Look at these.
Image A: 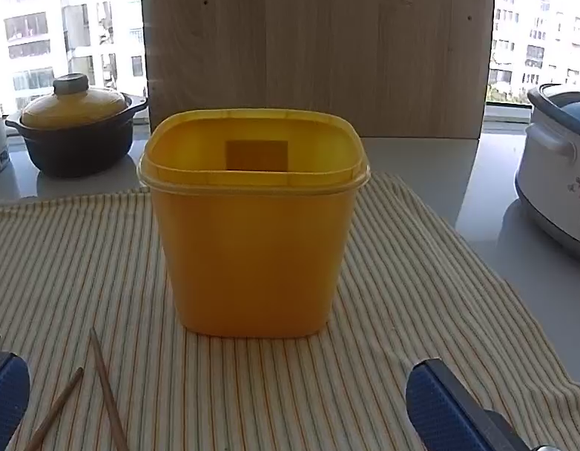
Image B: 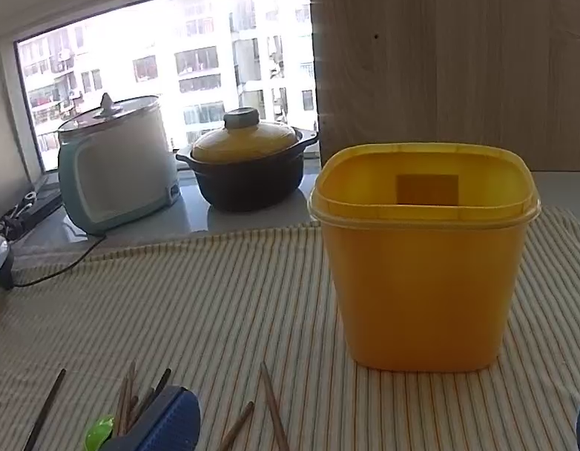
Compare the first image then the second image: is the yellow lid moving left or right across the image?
right
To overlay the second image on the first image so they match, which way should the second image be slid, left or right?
left
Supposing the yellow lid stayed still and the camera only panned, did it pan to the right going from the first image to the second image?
no
